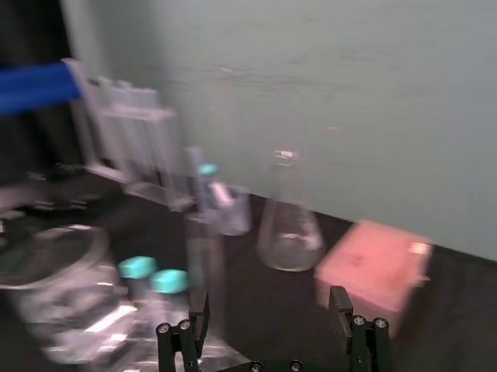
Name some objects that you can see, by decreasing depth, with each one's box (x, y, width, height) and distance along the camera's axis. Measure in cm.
glass erlenmeyer flask: [258, 151, 66, 120], 45.7 cm
small plastic cup: [209, 185, 43, 51], 45.5 cm
glass beaker: [186, 212, 62, 160], 41.0 cm
pink box: [315, 220, 117, 116], 32.9 cm

